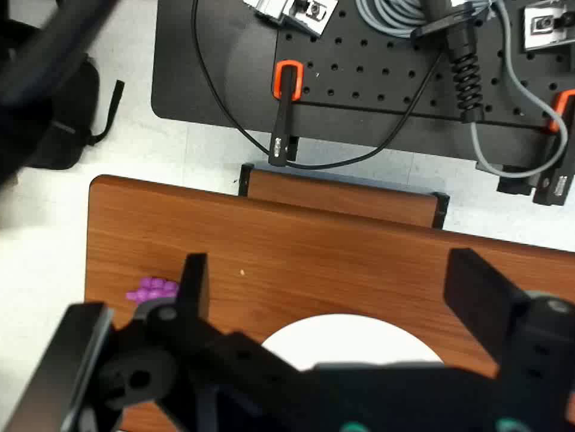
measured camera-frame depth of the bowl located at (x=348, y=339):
467 millimeters
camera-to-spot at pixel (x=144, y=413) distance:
549 millimeters
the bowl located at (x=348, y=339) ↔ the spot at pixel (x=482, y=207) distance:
791 millimeters
